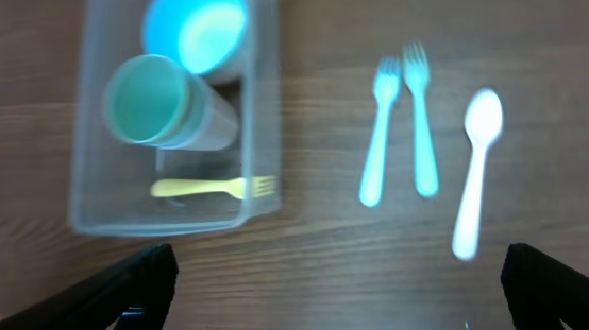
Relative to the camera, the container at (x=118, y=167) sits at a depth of 0.37 m.
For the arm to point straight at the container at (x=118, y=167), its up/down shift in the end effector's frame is 0.11 m down.
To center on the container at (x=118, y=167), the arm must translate left.
